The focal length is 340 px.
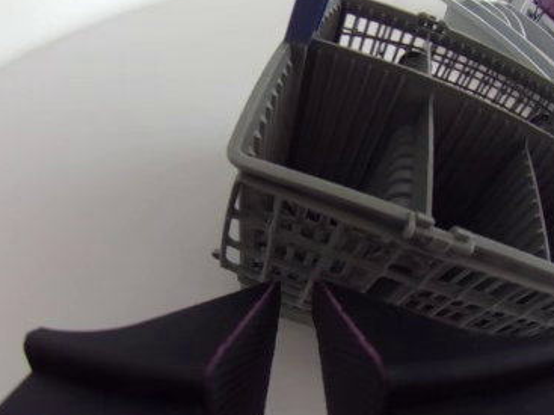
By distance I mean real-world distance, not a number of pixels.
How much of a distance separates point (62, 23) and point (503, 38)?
584 mm

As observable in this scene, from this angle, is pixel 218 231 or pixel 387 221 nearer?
pixel 387 221

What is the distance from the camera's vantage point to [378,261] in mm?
97

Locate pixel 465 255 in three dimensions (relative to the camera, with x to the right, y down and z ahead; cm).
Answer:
(4.9, 1.3, 7.9)

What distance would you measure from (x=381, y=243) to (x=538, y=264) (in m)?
0.05

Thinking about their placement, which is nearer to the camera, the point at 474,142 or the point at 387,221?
the point at 387,221

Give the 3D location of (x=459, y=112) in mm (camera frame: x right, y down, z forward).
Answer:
(80, -42, 131)

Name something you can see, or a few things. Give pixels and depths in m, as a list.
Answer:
- basket wall [433,242]: 0.078 m

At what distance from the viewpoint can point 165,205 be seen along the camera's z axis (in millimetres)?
213

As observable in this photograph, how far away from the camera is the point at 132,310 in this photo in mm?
173

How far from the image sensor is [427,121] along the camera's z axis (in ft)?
0.40

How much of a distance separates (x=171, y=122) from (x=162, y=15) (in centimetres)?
21.3

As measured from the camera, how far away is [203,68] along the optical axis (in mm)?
300

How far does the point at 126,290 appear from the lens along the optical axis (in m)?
0.18

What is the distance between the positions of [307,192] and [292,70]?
64 millimetres

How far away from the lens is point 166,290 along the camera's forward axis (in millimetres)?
182

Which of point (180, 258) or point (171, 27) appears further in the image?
point (171, 27)

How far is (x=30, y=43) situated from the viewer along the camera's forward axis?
311mm
